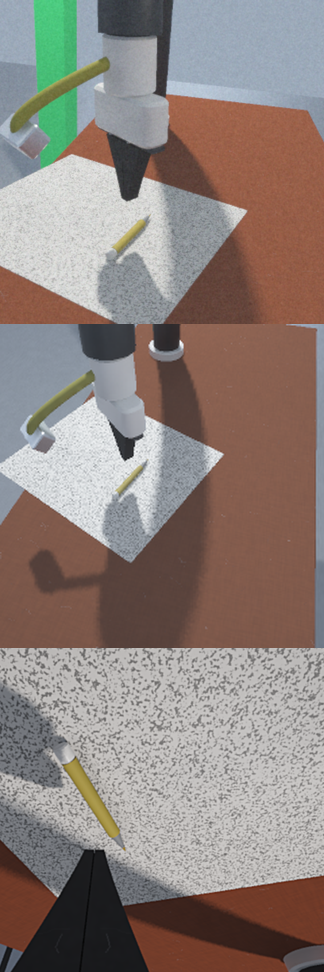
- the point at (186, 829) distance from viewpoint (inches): 8.3
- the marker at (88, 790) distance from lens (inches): 6.4
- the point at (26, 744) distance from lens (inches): 5.7
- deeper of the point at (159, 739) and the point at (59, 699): point at (159, 739)
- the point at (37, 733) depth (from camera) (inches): 5.6
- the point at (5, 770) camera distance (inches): 6.1
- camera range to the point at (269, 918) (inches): 13.0
